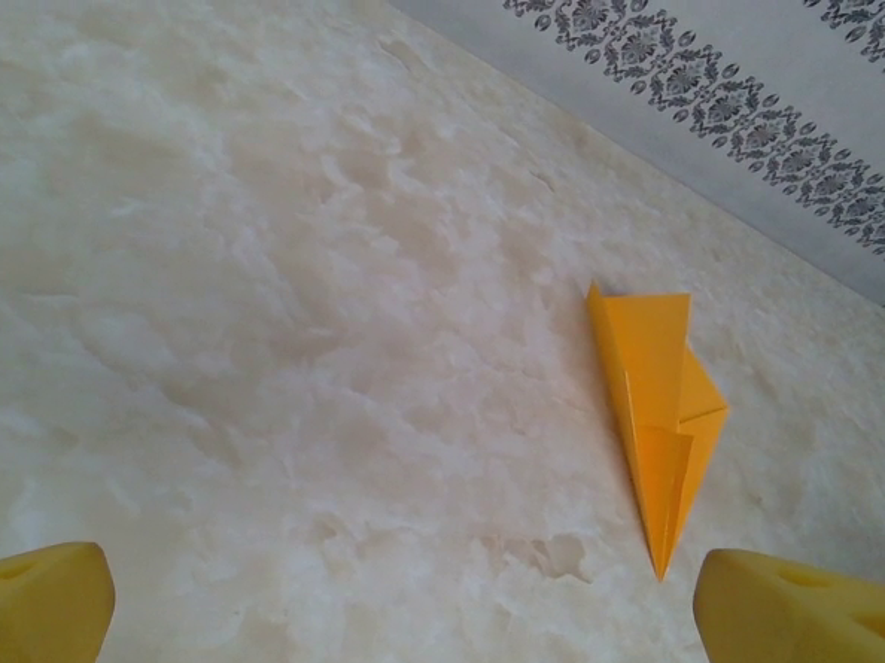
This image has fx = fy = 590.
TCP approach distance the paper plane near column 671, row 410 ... 0.27 metres
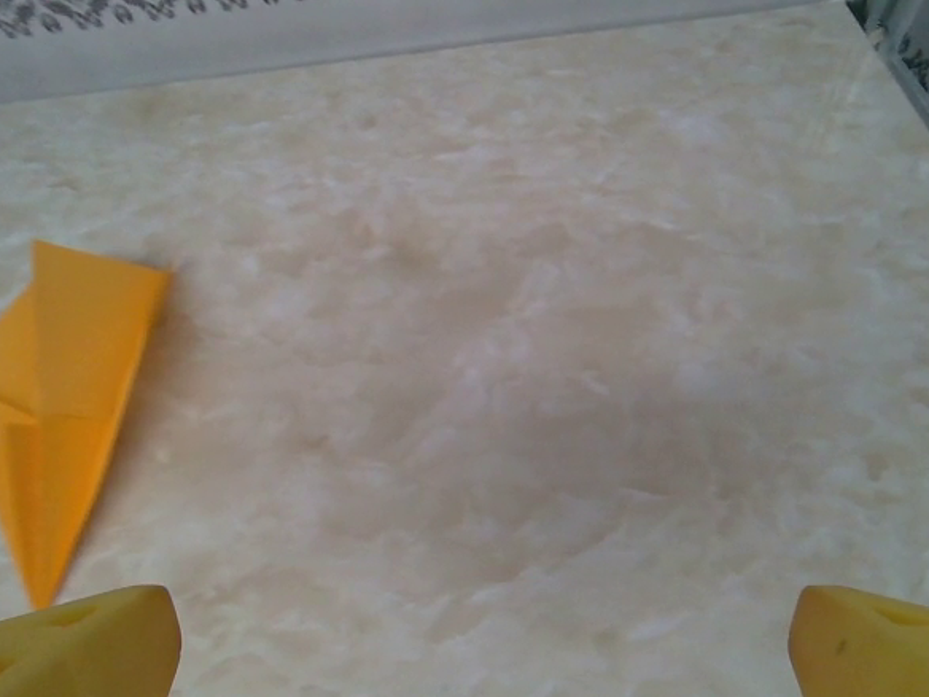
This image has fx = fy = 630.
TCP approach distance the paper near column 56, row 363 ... 0.22 metres
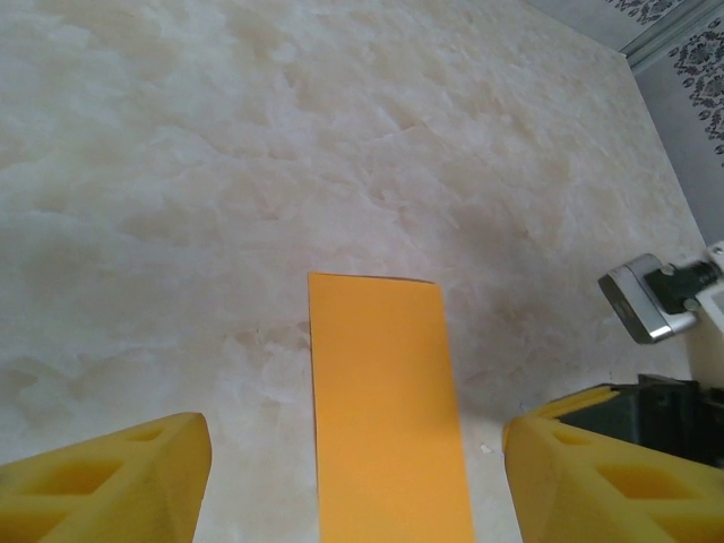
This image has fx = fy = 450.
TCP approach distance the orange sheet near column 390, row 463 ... 0.11 metres
